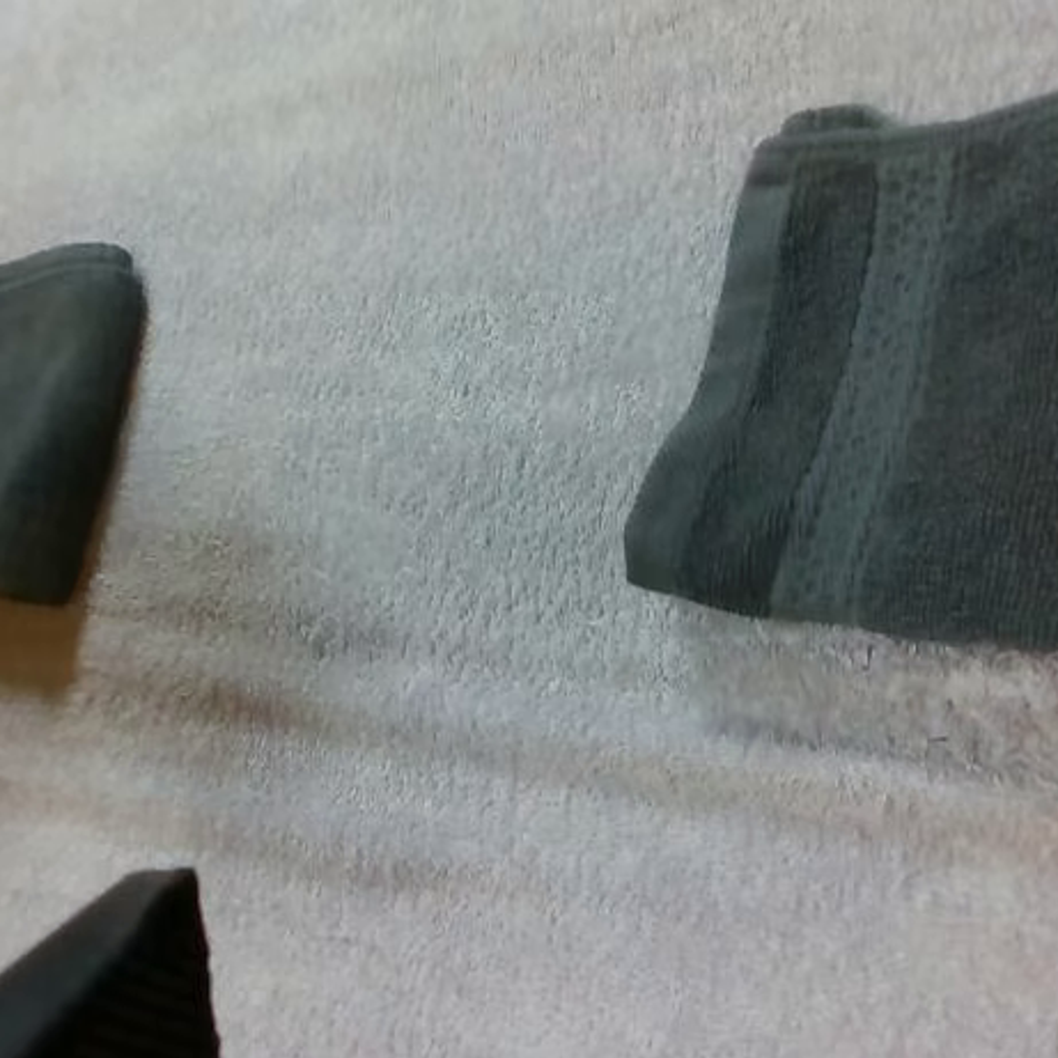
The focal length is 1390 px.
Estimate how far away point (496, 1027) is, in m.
0.41
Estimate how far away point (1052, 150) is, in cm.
35.9
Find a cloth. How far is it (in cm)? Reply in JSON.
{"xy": [533, 827], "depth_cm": 41.9}
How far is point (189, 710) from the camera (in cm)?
51.5
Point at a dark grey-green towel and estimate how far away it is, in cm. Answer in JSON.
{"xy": [912, 448], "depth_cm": 37.5}
